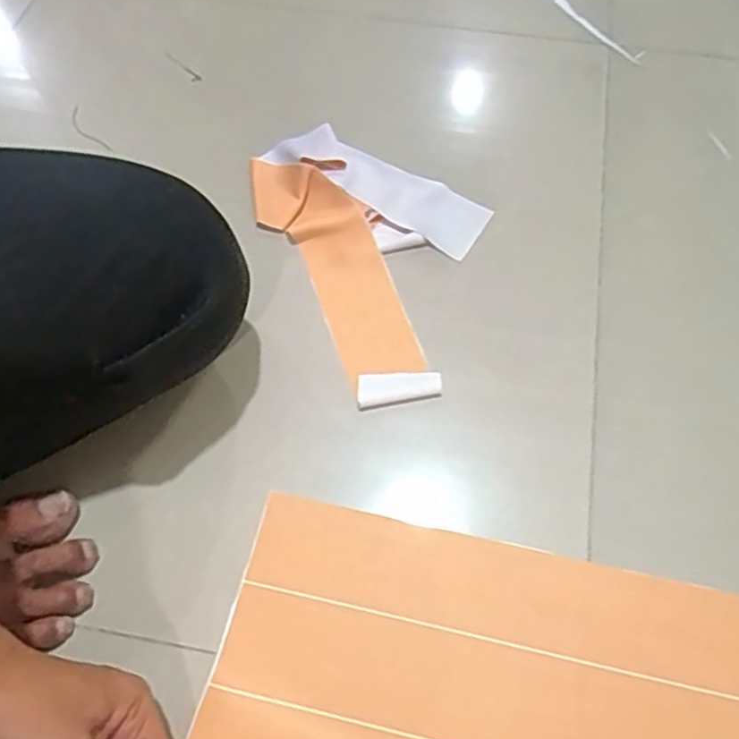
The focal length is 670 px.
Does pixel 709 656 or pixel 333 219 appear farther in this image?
pixel 333 219

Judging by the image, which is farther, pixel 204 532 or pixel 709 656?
pixel 204 532

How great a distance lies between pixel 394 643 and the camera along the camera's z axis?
1.377 feet

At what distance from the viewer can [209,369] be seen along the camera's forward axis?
504mm

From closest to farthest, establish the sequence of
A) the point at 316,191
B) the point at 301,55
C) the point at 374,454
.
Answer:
the point at 374,454, the point at 316,191, the point at 301,55

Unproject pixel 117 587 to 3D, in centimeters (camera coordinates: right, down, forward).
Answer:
(-15.9, 13.8, 44.4)

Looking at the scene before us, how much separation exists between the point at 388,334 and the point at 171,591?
233mm

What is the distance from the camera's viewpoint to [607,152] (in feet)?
1.872

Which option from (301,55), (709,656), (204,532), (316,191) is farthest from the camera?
(301,55)

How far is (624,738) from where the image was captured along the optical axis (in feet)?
1.275

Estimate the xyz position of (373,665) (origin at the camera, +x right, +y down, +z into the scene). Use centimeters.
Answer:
(0.3, 17.7, 41.5)

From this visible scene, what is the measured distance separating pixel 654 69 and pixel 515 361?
0.346 metres

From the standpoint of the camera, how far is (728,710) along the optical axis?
1.276 ft

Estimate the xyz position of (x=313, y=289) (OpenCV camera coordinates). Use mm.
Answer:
(-44, -64, 537)

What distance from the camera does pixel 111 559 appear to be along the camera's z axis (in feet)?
1.485

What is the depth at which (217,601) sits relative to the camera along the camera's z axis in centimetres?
43.8

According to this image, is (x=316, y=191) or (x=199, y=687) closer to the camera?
(x=199, y=687)

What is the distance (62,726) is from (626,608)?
0.314 m

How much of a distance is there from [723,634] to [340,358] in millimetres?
312

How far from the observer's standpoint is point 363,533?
449 millimetres

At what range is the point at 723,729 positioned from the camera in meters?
0.386

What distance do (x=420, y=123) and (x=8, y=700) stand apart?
0.583 m

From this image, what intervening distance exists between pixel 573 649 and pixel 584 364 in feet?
0.652
